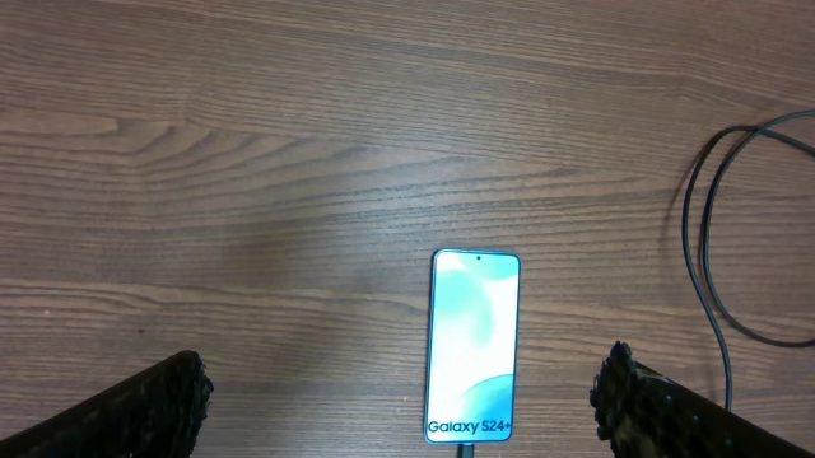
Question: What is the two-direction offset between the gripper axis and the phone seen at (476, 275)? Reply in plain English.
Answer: You'd move 0.057 metres right and 0.113 metres down.

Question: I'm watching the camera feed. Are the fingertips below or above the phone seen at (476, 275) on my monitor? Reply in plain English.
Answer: The fingertips appear below the phone seen at (476, 275) in the image.

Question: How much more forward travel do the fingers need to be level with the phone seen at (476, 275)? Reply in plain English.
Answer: The phone: 0.222 metres.

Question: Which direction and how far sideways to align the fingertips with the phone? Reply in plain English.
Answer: 0.057 metres right to line up with the phone.

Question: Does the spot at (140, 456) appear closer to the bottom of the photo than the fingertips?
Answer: Yes.

